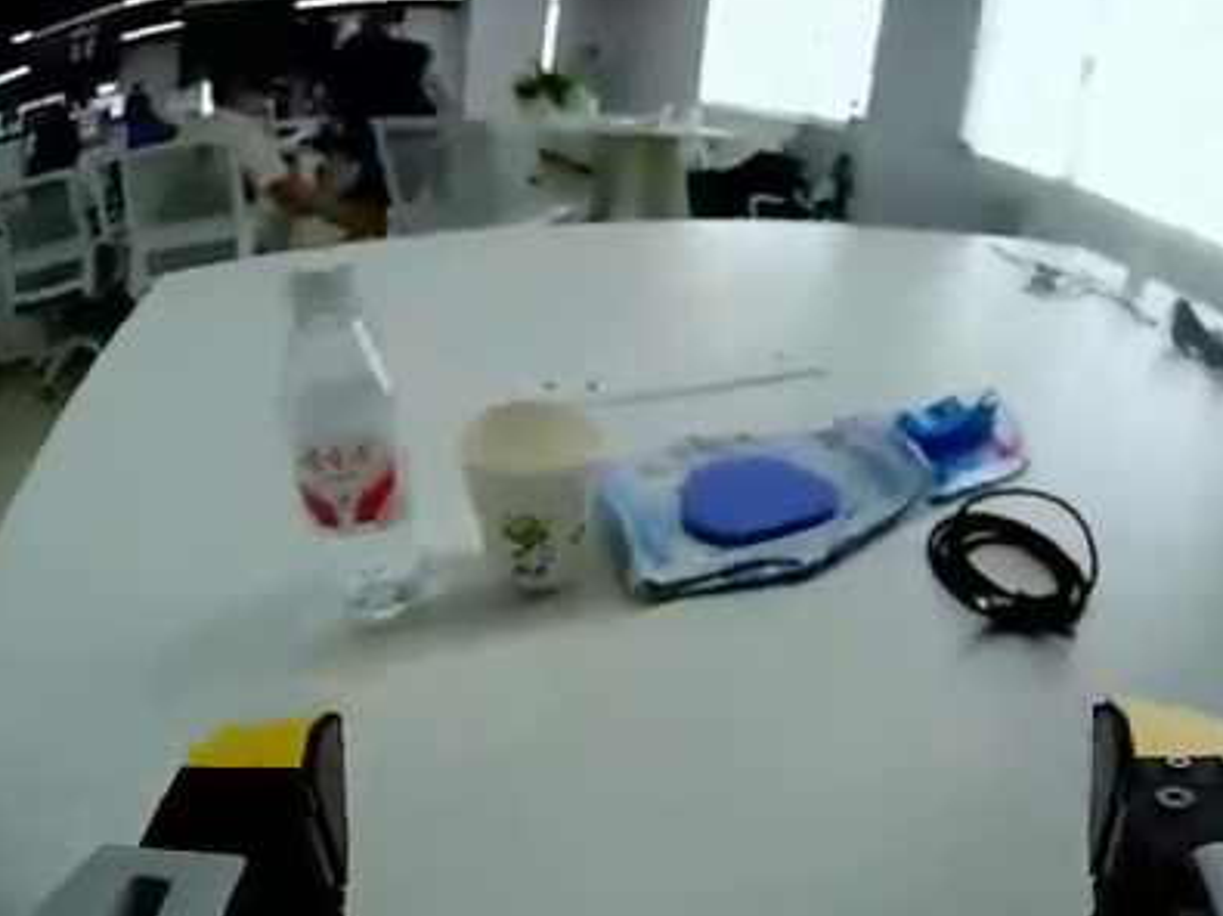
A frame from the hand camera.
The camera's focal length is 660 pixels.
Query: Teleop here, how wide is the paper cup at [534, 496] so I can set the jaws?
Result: Width-wise, the paper cup at [534, 496] comes in at 5.9 cm.
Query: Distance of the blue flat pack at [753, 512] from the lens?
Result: The blue flat pack at [753, 512] lies at roughly 39.2 cm from the camera.
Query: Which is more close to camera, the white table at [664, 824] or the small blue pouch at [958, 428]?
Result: Looking at the white table at [664, 824] and the small blue pouch at [958, 428], the camera sits closer to the white table.
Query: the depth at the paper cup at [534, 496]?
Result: From the viewpoint of this photo, the paper cup at [534, 496] is 29.1 cm away.
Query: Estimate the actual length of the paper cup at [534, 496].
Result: Taking its longest dimension, the paper cup at [534, 496] measures about 9.9 cm.
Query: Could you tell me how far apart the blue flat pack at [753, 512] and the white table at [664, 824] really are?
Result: The Euclidean distance from the blue flat pack at [753, 512] to the white table at [664, 824] measures 20.4 cm.
